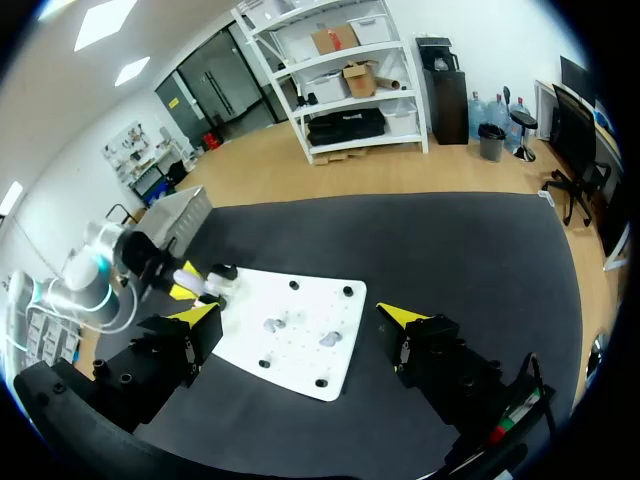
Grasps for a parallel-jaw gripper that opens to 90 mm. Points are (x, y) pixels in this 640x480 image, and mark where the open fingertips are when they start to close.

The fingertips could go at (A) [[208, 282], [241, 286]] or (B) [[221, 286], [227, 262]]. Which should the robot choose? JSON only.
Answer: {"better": "B", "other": "misses"}

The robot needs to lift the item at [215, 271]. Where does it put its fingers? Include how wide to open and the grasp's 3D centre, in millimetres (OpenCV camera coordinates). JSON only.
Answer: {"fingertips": [[226, 260], [230, 289]], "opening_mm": 73, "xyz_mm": [-143, 75, 365]}

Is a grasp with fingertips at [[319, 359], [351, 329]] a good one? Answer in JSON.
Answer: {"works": true}

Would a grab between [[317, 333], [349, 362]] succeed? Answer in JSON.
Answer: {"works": true}

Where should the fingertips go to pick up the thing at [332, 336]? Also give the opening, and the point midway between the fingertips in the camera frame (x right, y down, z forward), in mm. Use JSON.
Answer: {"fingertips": [[325, 362], [343, 324]], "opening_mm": 52, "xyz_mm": [34, 130, 226]}

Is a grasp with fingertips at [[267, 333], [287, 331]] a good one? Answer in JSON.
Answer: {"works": true}

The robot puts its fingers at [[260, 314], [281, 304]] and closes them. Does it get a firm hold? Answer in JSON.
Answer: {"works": false, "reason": "misses"}

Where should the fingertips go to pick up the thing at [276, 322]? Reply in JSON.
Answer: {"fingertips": [[267, 333], [288, 321]]}

